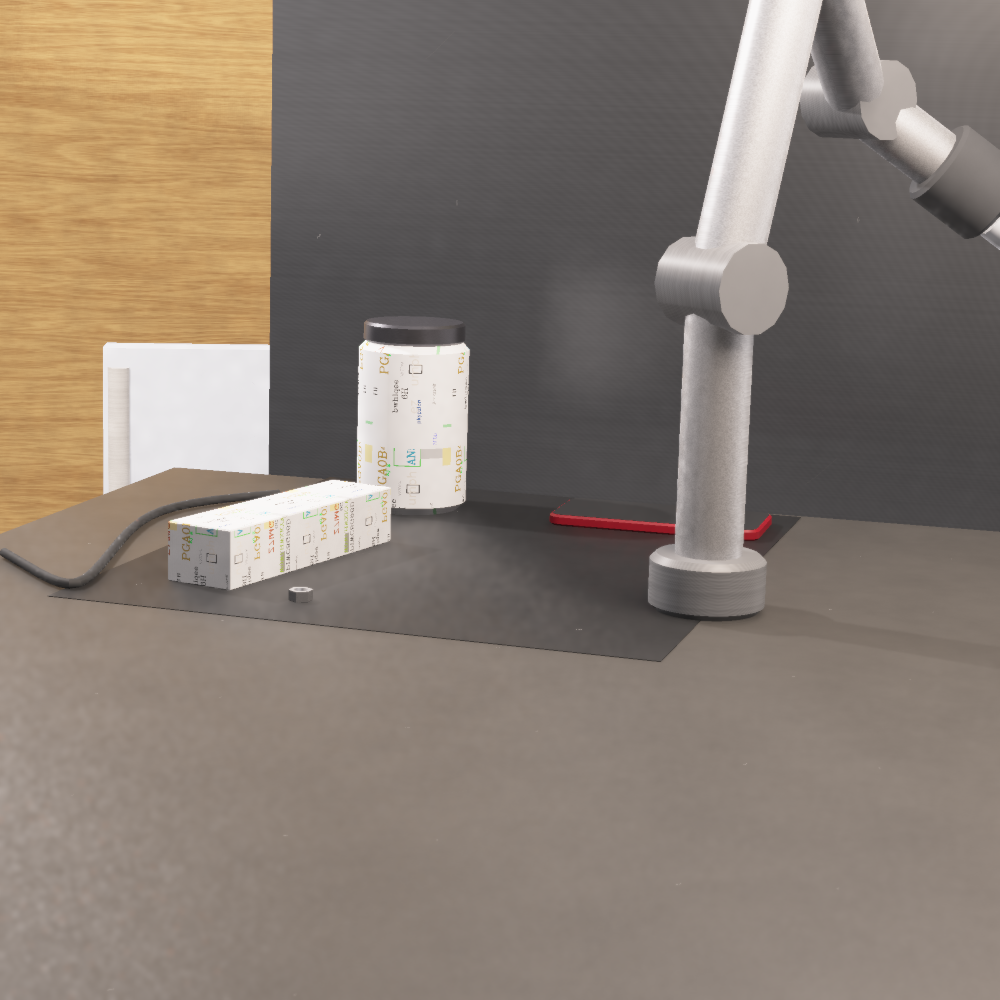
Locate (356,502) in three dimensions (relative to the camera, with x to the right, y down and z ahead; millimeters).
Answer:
(-97, 2, 1457)

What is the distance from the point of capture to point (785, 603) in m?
1.35

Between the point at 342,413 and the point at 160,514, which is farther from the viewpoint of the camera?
the point at 342,413

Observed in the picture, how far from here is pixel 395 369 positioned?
157.3 centimetres

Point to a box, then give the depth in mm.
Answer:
(277, 534), 1379 mm

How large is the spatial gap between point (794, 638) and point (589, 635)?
0.12 m

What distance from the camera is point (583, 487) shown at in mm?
1933

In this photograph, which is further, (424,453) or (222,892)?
(424,453)

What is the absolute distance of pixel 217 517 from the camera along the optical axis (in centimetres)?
137.2

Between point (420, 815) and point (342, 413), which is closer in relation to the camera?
point (420, 815)

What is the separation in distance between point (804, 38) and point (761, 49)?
2.7 centimetres

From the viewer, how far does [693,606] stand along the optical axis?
129.5 centimetres

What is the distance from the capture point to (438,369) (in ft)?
5.17

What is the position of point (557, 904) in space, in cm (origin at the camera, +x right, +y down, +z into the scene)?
(2.2, 15.7, 83.9)

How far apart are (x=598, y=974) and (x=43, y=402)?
3.94 meters

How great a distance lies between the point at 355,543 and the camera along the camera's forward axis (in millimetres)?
1461

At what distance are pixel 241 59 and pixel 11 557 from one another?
3241mm

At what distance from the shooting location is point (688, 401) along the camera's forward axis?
1.29 metres
